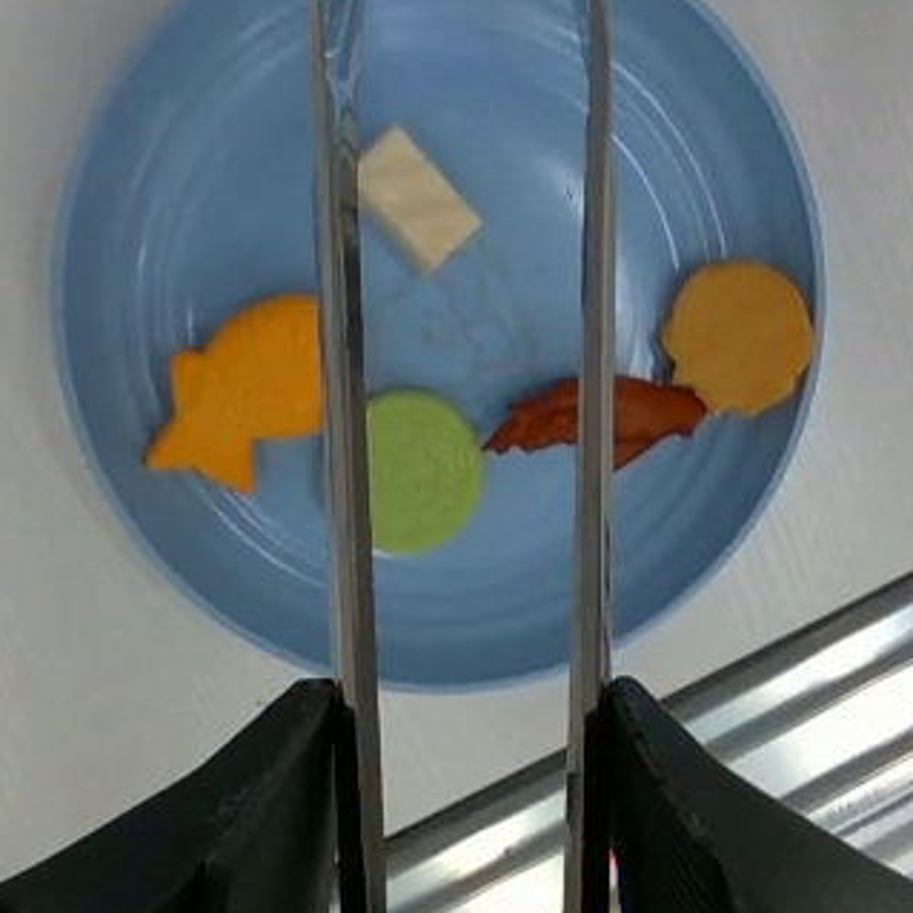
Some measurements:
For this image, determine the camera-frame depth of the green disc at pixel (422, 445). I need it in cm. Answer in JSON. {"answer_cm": 30.6}
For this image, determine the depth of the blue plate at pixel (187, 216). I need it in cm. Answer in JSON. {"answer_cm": 28.6}
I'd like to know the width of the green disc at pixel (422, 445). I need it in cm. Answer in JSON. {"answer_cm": 3.1}
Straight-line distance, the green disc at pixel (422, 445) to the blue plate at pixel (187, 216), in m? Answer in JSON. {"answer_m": 0.085}
